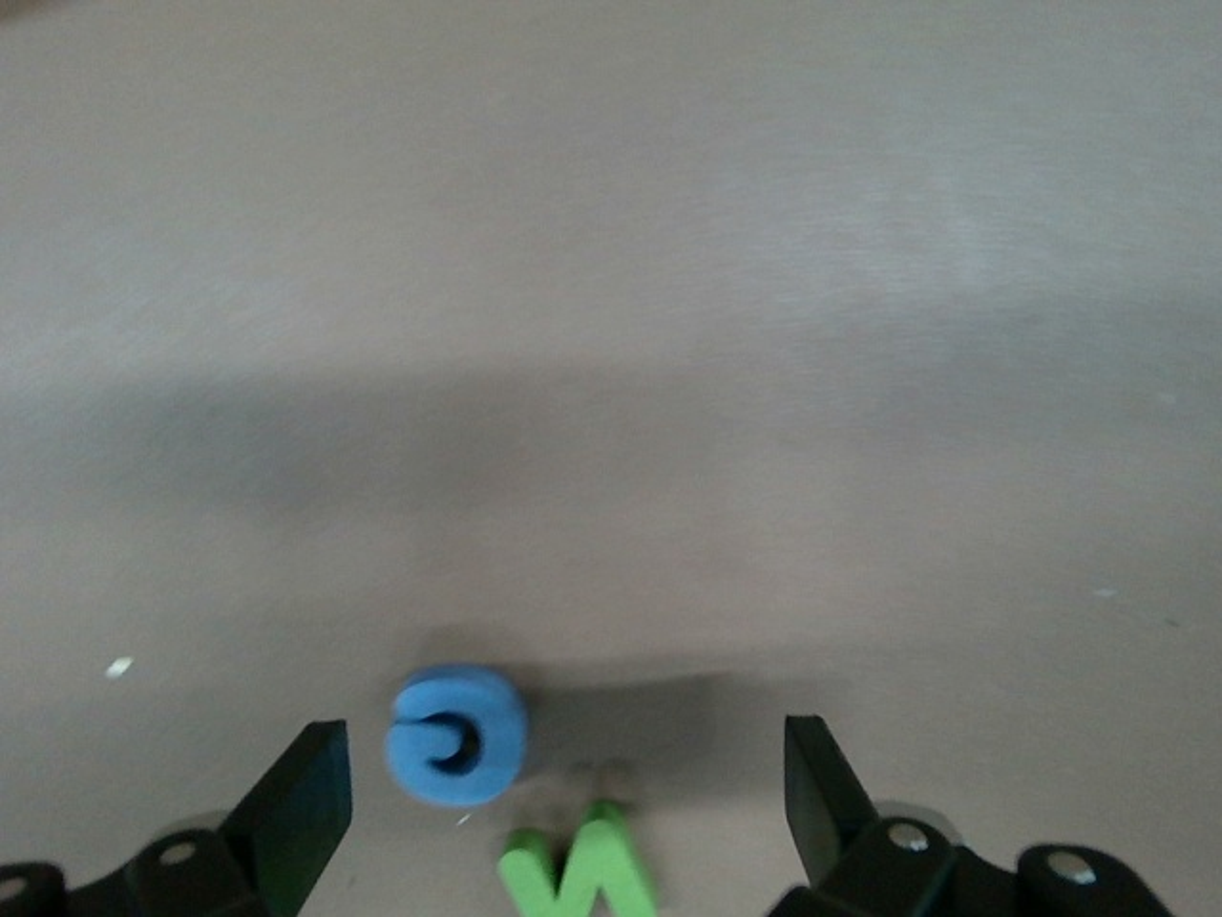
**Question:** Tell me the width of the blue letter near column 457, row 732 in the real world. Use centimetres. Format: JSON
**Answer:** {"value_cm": 3.2}

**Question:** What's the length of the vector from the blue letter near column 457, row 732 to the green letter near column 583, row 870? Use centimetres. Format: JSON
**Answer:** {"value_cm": 4.5}

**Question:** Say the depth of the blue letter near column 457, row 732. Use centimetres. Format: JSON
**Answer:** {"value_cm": 16.6}

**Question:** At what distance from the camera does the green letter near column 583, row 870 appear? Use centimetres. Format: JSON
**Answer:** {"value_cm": 17.1}

